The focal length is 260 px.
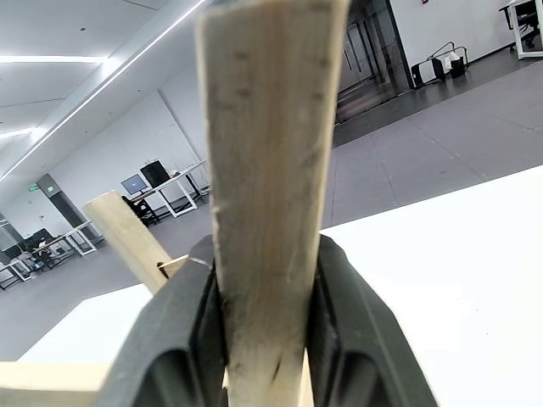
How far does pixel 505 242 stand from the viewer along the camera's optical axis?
264mm

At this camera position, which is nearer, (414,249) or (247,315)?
(247,315)

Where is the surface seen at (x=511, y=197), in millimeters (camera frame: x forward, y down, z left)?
(313, -26, -294)

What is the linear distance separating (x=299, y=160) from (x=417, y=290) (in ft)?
0.91

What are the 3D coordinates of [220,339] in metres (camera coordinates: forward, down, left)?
(0.065, 0.030, 0.013)

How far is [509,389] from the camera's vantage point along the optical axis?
6.61 inches

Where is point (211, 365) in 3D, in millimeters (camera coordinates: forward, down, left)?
(59, 34, 13)

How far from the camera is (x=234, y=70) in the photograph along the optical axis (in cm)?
4.7

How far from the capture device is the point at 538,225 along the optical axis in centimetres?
26.1

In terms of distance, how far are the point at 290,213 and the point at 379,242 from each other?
0.34 meters

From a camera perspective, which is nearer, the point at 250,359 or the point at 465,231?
the point at 250,359

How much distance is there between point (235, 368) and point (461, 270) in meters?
0.28

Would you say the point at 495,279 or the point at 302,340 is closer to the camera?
the point at 302,340

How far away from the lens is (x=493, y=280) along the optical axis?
0.780 ft

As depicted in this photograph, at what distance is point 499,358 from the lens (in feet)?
0.61

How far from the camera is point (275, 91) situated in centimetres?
4.9

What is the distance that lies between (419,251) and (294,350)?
0.992 ft

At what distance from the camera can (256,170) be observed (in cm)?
5.3

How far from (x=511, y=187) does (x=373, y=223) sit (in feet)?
0.56

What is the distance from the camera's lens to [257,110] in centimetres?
5.0

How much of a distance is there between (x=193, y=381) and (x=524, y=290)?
0.929ft

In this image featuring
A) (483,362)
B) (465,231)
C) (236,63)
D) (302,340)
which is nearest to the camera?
(236,63)

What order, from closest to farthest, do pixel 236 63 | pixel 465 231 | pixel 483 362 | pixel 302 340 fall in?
pixel 236 63
pixel 302 340
pixel 483 362
pixel 465 231
